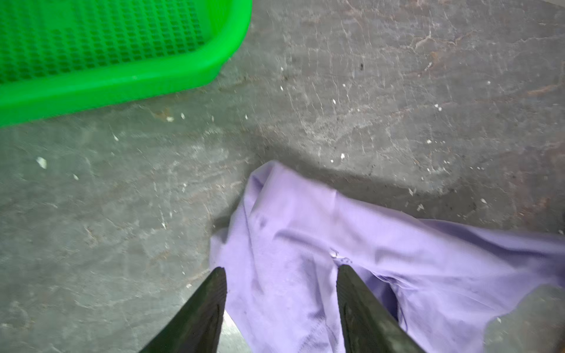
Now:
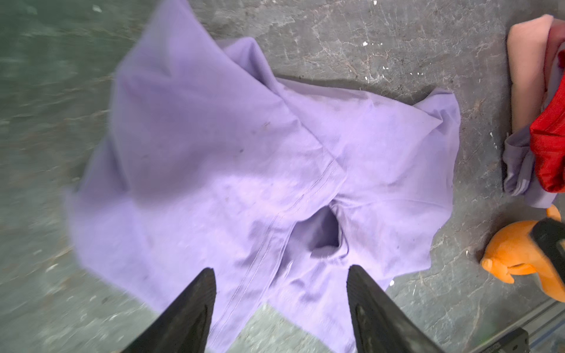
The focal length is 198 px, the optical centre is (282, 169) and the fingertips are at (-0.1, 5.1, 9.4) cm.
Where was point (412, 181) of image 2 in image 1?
[469, 279]
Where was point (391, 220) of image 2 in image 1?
[444, 309]
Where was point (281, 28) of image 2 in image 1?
[361, 129]
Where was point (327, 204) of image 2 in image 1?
[385, 279]
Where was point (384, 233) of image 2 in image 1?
[438, 321]
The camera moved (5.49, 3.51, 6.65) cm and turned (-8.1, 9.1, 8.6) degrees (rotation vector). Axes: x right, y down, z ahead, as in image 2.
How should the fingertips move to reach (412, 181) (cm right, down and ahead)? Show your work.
Match in image 1: (469, 279)
Lens distortion: small, but non-square pixels can throw off triangulation
Depth by eye ~ 22.9 cm
Right of the camera = (x - centre x) * depth / focal length = (412 - 282) * 22.9 / 198 = 15.0 cm
Down from the camera = (y - centre y) * depth / focal length = (181 - 169) * 22.9 / 198 = 1.4 cm
From the fingertips = (right, down, depth) - fingertips = (15.0, 1.4, 22.9) - (-0.1, 5.1, 9.4) = (15.1, -3.7, 13.5) cm
Between the fingers? no
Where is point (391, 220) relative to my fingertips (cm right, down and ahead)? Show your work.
Match in image 1: (444, 309)
Lens distortion: small, but non-square pixels can throw off triangulation
Depth by eye ~ 22.0 cm
Right of the camera ~ 12.2 cm
Down from the camera ~ 5.3 cm
From the fingertips = (right, down, depth) - fingertips = (12.2, 5.3, 22.0) - (-0.1, 5.1, 9.4) = (12.3, 0.2, 12.6) cm
Between the fingers? no
